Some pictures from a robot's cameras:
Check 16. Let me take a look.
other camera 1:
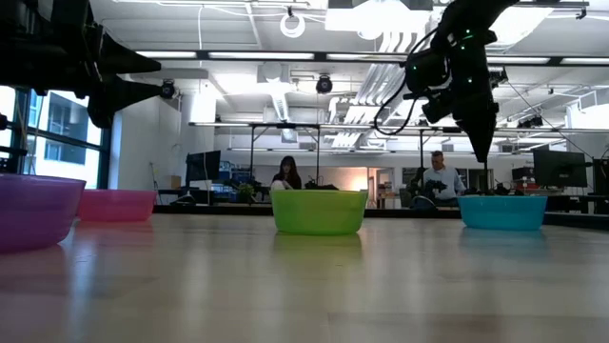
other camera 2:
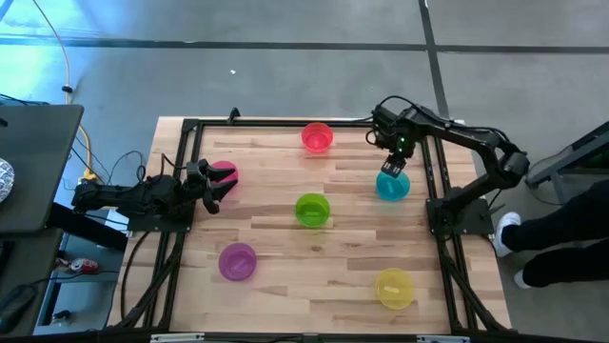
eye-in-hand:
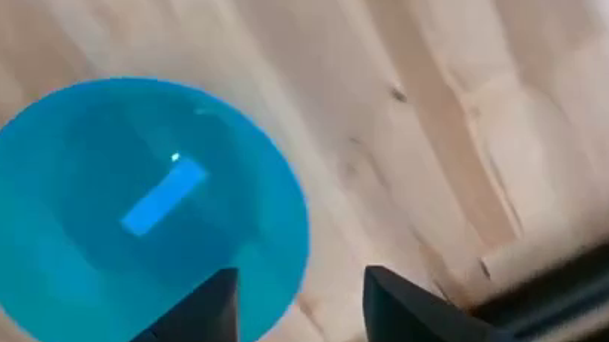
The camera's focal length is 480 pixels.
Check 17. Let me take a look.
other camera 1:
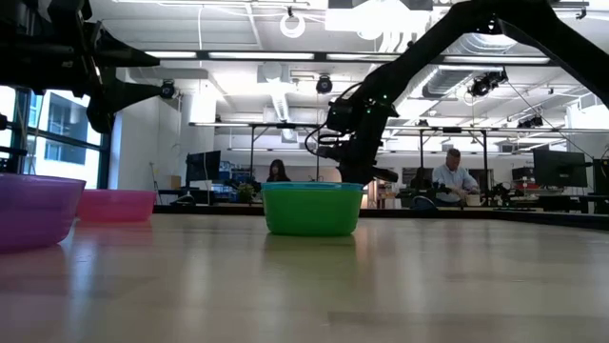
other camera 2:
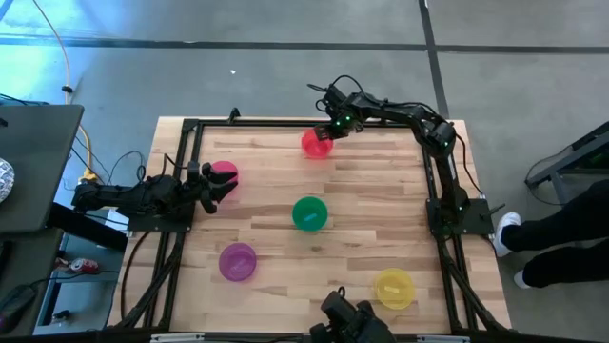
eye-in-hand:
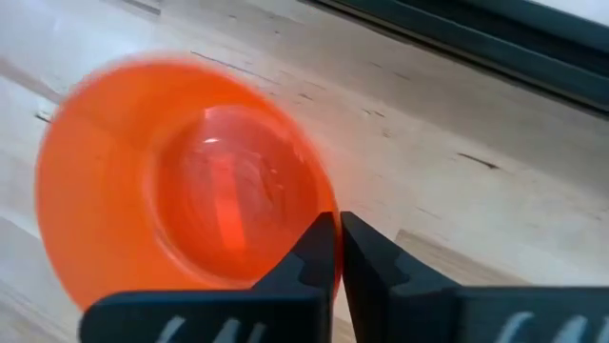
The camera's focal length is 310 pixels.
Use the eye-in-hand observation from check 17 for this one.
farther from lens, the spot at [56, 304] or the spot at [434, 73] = The spot at [56, 304].
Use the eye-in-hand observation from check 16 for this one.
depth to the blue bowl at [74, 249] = 207 mm.
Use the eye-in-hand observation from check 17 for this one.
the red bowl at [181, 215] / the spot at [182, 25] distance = 91 mm.
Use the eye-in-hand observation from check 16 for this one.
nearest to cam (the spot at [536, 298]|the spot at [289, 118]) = The spot at [289, 118].
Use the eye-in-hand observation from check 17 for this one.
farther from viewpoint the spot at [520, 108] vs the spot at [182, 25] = The spot at [182, 25].
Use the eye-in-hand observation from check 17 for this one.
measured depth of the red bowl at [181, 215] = 138 mm.
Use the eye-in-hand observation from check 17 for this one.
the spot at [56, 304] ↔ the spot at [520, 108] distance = 282 mm.
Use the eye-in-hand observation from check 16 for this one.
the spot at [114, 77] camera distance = 185 mm.
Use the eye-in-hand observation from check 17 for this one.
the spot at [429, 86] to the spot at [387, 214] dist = 56 mm.
